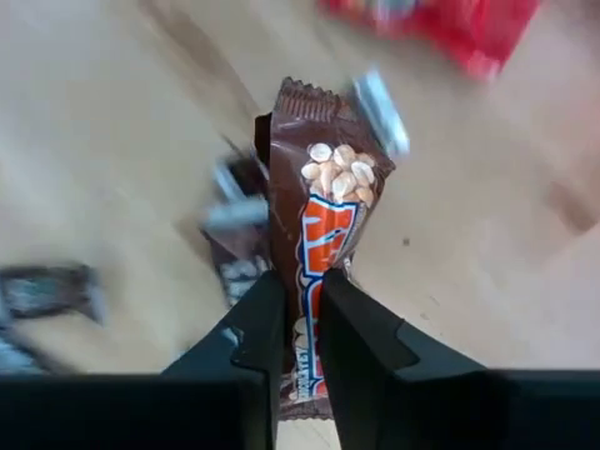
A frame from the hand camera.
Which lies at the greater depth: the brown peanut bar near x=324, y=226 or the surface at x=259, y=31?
surface at x=259, y=31
